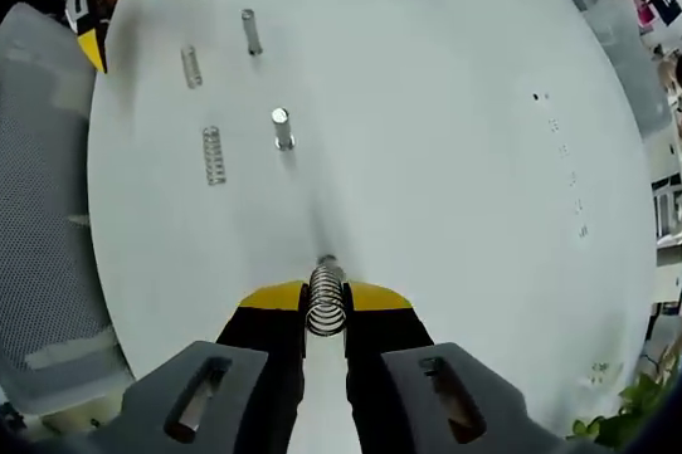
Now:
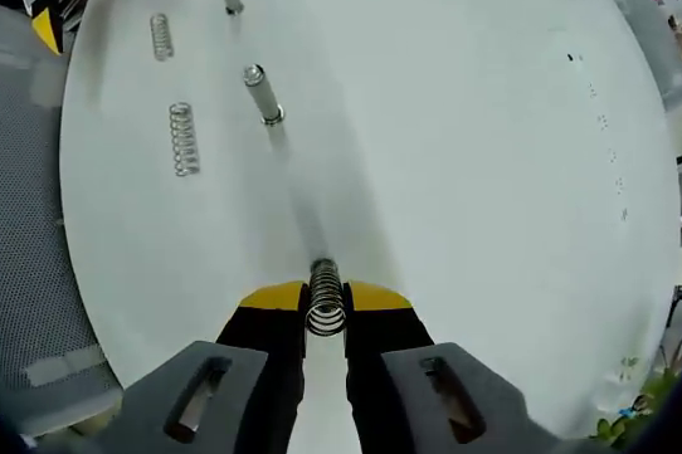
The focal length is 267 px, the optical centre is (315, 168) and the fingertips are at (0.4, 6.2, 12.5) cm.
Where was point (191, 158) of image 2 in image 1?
[219, 171]
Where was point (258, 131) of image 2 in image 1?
[273, 154]
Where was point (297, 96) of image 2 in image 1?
[310, 127]
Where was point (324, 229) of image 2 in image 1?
[325, 239]
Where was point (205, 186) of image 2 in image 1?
[226, 198]
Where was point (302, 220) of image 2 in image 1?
[307, 230]
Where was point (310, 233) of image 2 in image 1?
[313, 241]
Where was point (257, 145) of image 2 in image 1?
[271, 165]
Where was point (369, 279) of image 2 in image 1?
[368, 281]
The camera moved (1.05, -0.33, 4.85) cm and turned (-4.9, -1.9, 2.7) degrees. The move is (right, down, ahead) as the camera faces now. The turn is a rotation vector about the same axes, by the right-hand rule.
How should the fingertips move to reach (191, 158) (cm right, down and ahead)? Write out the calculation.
In image 1: (219, 171)
Lens distortion: too large to triangulate
Depth by eye ~ 17.1 cm
Right of the camera ~ -8.6 cm
Down from the camera ~ -0.7 cm
Offset = (right, down, depth) - fingertips = (-8.6, -0.7, 17.1) - (0.4, 6.2, 12.5) = (-9.0, -6.9, 4.6) cm
Is that point where the fingertips would close? no
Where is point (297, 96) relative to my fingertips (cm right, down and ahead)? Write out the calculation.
In image 1: (310, 127)
Lens distortion: too large to triangulate
Depth by eye ~ 17.8 cm
Right of the camera ~ -1.2 cm
Down from the camera ~ -5.0 cm
Offset = (right, down, depth) - fingertips = (-1.2, -5.0, 17.8) - (0.4, 6.2, 12.5) = (-1.6, -11.2, 5.3) cm
Is that point where the fingertips would close? no
